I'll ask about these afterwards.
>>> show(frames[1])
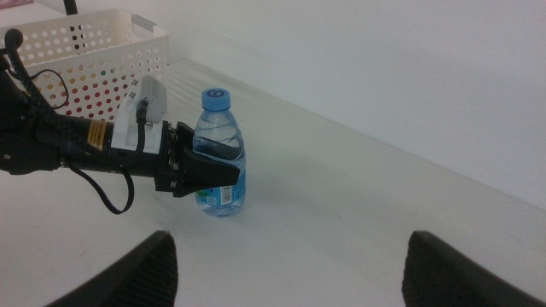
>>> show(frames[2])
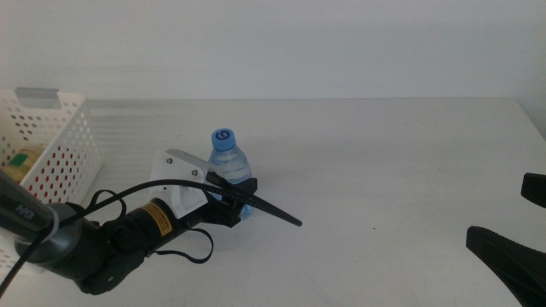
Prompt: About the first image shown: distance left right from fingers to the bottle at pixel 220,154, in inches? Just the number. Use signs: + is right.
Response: -2.7

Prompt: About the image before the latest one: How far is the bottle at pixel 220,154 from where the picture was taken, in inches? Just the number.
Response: 17.5

